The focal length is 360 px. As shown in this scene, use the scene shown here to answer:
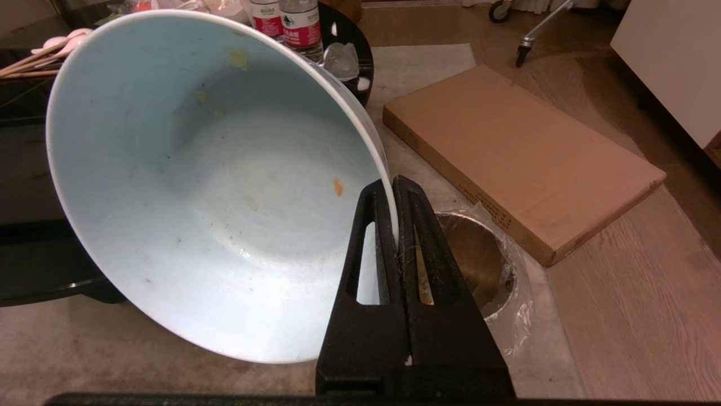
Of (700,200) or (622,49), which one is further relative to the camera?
(622,49)

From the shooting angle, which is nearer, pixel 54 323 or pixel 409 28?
pixel 54 323

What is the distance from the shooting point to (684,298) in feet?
2.682

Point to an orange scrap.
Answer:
(338,186)

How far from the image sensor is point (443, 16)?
5.665ft

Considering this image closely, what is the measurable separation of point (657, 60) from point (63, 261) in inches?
59.99

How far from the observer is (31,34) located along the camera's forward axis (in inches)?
33.42

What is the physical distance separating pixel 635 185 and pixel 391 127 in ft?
2.319

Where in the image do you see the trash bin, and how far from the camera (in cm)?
(479, 265), 62.7 cm

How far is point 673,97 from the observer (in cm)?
104.7

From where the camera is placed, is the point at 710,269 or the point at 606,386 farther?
the point at 710,269

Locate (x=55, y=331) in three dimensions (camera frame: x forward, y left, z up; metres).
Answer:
(0.820, 0.693, -0.289)

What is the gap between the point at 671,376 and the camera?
0.718 metres

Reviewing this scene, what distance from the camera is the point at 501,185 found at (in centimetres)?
95.3

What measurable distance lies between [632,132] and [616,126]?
0.050 metres

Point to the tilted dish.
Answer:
(214, 186)

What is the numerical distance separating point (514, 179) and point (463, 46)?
0.820 meters

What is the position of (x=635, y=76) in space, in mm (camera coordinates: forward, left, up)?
(1356, -1050, 488)

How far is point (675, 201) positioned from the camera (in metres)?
0.990

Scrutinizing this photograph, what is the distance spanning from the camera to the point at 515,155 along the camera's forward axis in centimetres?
101.9
